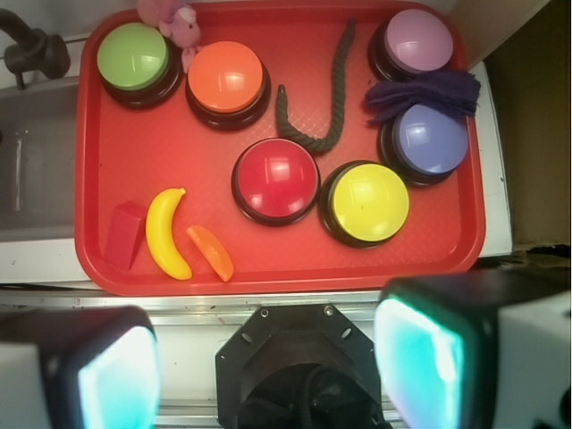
Is the spot at x=294, y=139 less than 700 mm away from where the picture was taken?

Yes.

Who's closer to the camera, the spot at x=507, y=35 or the spot at x=74, y=34?

The spot at x=507, y=35.

How far are the red tray at x=98, y=251 and the green button at x=135, y=56 from each other? A rough figure will do.

About 195 mm.

The green button at x=135, y=56 — depth? A rough figure will do.

About 274 mm.

Guess how far the red tray at x=98, y=251 is from the lens. A rough figure will do.

About 290 mm.

